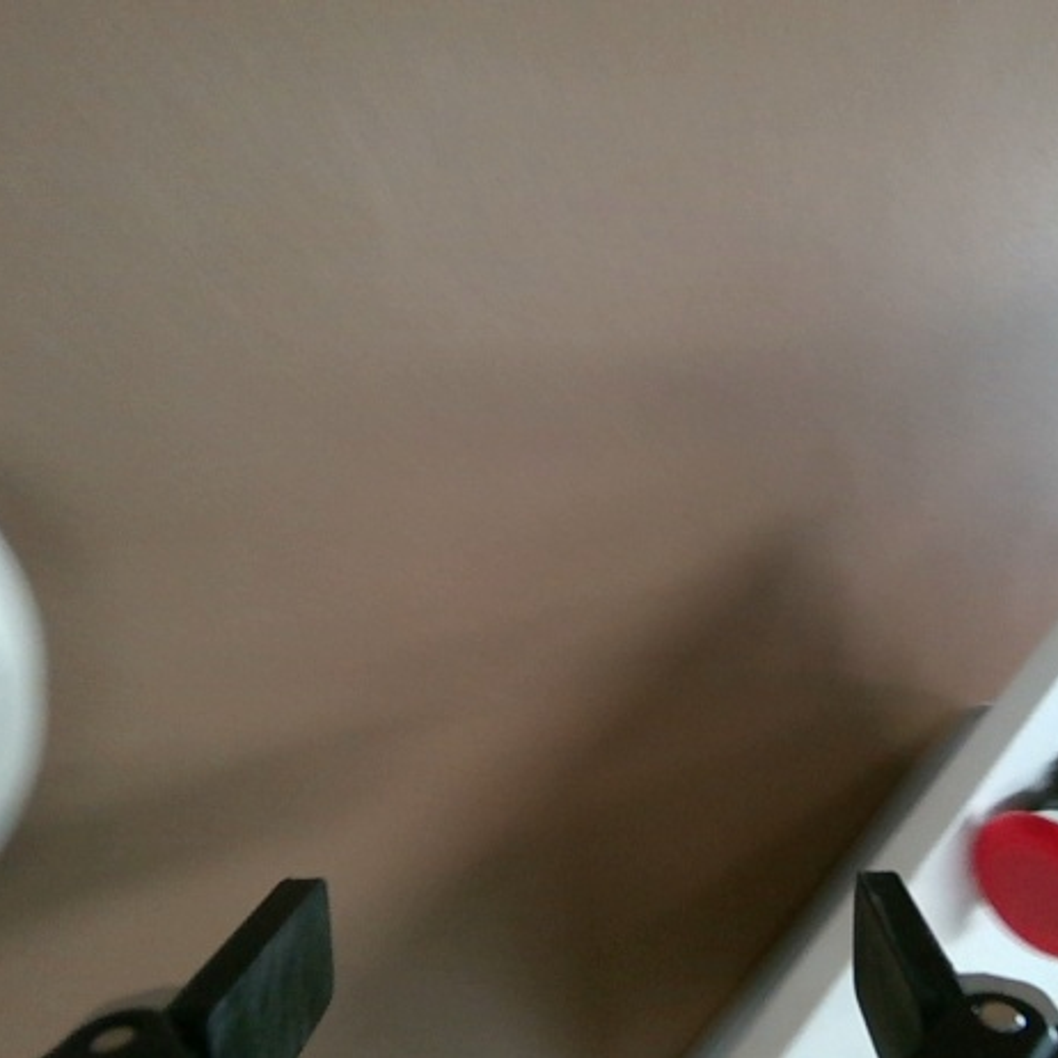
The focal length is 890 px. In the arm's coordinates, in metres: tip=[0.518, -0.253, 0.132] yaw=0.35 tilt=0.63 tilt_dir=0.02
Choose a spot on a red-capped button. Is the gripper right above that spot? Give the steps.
Red-capped button: at (1040, 871)
Where the gripper would land: (365, 666)
Offset right in the picture ≈ 0.123 m
Offset up in the picture ≈ -0.039 m
Picture right, in the arm's axes = (cos(yaw), sin(yaw)) = (cos(0.35), sin(0.35)) = (0.939, 0.343)
Picture up, in the arm's axes = (-sin(yaw), cos(yaw)) = (-0.343, 0.939)
Move = offset right × picture right + offset up × picture up = 0.123 × (0.939, 0.343) + (-0.039) × (-0.343, 0.939) = (0.129, 0.006) m
New position = tip + move = (0.518, -0.253) + (0.129, 0.006) = (0.647, -0.247) m
Length of the move = √(0.129² + 0.006²) = 0.129 m
Lined up (within 0.02 m)? 0.129 ≥ 0.02, so no
